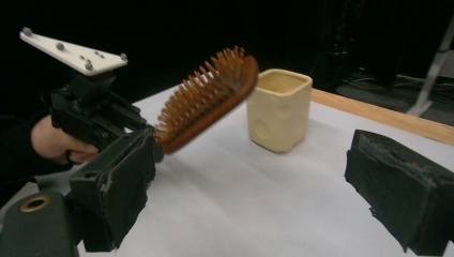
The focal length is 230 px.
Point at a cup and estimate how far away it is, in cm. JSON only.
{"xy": [278, 109], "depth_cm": 32.6}
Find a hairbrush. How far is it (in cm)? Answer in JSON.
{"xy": [207, 105], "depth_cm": 20.2}
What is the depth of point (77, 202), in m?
0.063
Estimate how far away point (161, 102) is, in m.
0.570
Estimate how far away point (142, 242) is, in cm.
27.6
